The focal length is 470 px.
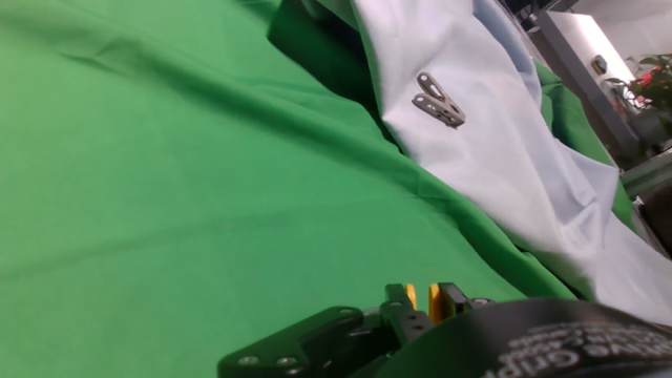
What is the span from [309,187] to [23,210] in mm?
149

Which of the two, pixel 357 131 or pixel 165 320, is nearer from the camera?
pixel 165 320

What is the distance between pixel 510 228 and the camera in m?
0.382

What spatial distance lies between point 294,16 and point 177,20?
88mm

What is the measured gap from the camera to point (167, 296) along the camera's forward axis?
0.204 meters

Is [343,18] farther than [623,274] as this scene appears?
No

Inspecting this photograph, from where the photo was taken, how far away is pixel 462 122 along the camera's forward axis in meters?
0.417

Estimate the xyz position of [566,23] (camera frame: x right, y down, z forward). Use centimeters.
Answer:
(97.5, -73.0, 207.9)

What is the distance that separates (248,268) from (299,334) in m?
0.119

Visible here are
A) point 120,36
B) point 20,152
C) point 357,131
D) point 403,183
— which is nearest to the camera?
point 20,152

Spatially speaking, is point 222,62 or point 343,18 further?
point 343,18

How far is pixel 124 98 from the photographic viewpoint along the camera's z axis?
238 mm

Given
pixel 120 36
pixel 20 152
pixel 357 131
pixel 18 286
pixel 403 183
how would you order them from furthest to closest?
pixel 403 183, pixel 357 131, pixel 120 36, pixel 20 152, pixel 18 286

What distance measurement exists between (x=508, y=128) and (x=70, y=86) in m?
0.352

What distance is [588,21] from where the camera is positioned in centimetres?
248.0

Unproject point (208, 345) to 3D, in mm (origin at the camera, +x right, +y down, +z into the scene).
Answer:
(-58, 66, 205)

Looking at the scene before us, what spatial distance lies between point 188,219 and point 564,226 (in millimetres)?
323

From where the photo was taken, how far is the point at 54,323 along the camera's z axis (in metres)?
0.173

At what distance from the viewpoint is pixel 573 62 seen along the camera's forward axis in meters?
1.915

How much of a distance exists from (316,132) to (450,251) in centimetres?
13.9

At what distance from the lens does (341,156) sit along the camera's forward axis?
1.055 ft

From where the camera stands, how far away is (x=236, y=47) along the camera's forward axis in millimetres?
317

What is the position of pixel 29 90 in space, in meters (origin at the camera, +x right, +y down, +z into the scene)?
(-0.137, -0.044, 0.209)
